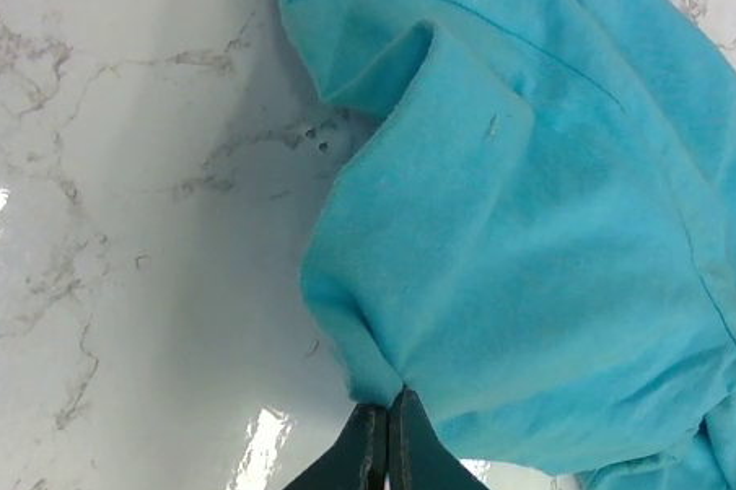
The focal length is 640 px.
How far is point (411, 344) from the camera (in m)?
0.17
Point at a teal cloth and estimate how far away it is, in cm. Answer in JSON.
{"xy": [575, 243], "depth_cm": 19.8}
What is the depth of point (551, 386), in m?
0.20
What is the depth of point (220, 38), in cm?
17.5
